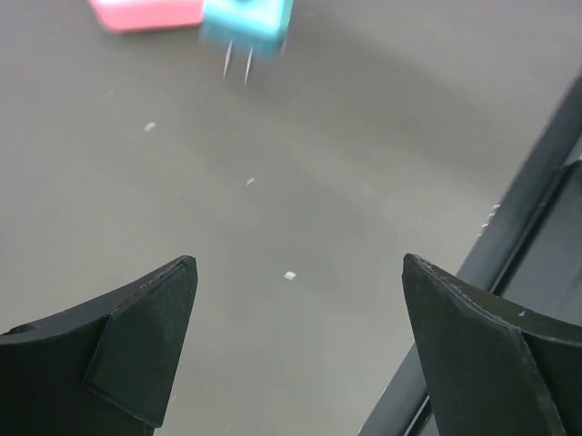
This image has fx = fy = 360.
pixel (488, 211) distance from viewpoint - 12.2 inches
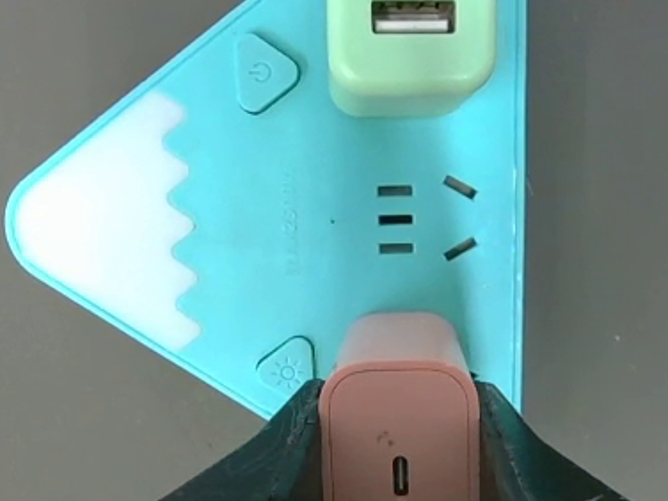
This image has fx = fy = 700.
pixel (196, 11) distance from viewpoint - 7.2 inches
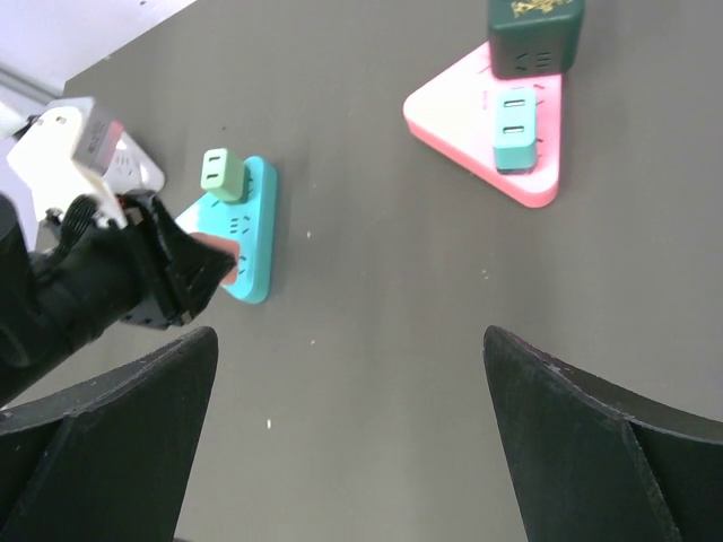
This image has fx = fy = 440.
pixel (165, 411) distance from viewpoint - 4.3 inches
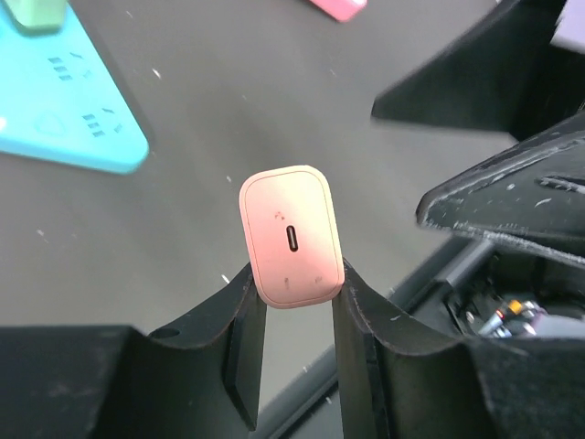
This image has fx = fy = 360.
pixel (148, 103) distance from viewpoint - 11.7 inches
